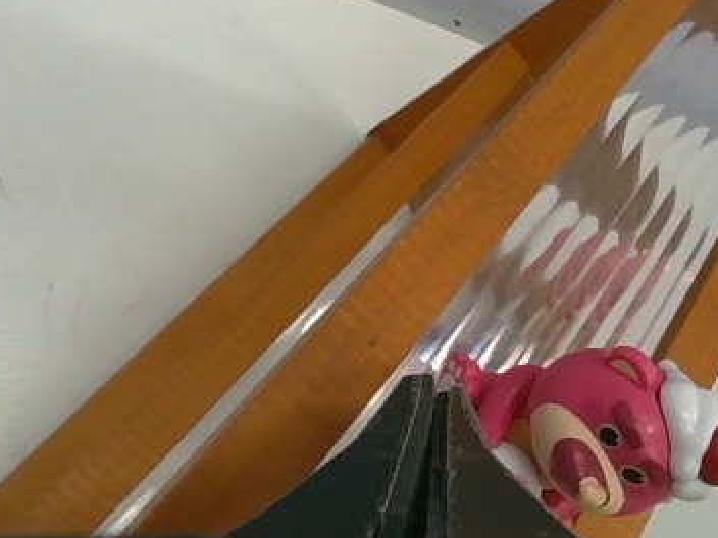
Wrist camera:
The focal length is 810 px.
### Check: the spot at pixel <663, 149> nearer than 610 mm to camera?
yes

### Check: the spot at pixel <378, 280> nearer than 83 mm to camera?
no

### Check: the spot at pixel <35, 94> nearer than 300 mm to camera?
no

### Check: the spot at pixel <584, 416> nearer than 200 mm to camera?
yes

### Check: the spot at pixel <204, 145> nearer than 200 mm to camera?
no

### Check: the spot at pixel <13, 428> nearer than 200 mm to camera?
no

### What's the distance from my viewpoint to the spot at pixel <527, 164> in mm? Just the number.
218

